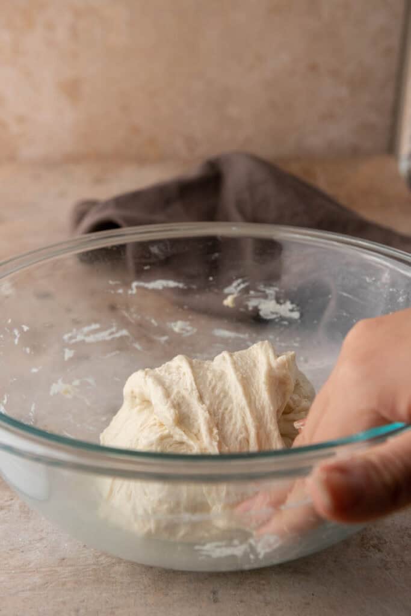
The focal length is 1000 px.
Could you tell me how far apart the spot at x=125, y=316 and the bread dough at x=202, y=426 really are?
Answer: 193 mm
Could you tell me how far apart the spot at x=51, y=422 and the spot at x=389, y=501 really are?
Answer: 294 mm
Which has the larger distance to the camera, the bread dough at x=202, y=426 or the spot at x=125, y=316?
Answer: The spot at x=125, y=316
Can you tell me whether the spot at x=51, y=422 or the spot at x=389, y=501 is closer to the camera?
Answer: The spot at x=389, y=501
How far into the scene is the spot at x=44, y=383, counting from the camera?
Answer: 691 mm
